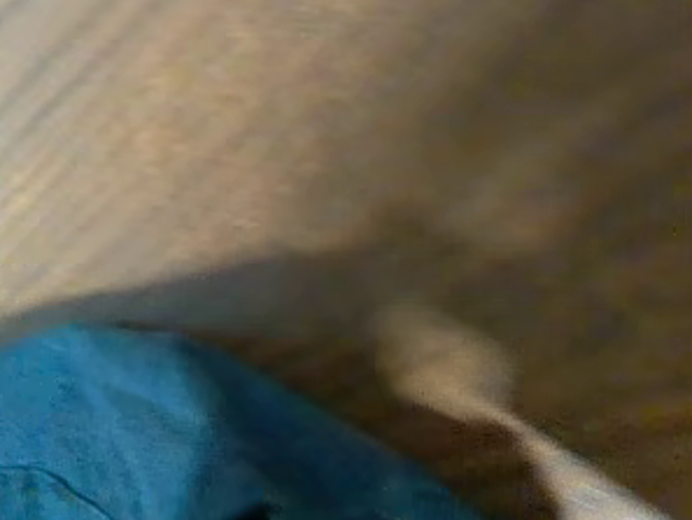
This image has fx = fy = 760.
How far does the spot at (x=364, y=110) lie from the point of view of this shot (centimetres)? Round it.
Roughly 13 cm.
closer one? the spot at (x=525, y=129) / the spot at (x=329, y=148)
Looks like the spot at (x=525, y=129).
Could you estimate how far the spot at (x=432, y=509) is from the camera (centimetres)? Round it.
Estimated at 12 cm.
How far into the scene is the spot at (x=641, y=369), counting from the camera (centimetres)? Round it.
About 11 cm.
